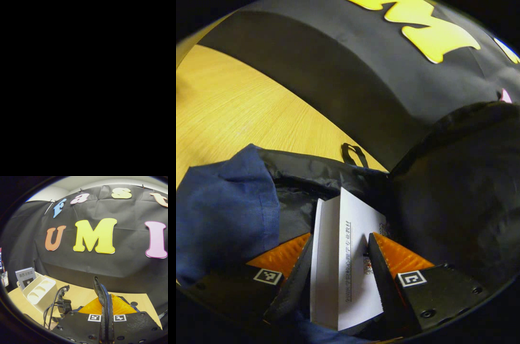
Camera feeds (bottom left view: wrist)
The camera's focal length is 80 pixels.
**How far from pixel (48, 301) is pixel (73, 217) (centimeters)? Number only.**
78.3

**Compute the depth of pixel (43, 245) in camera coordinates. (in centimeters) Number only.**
82.3

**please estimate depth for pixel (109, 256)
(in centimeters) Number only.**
52.7

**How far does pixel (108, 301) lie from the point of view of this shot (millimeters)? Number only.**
89

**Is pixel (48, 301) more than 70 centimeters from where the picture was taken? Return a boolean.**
False

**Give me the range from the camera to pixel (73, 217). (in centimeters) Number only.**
64.9

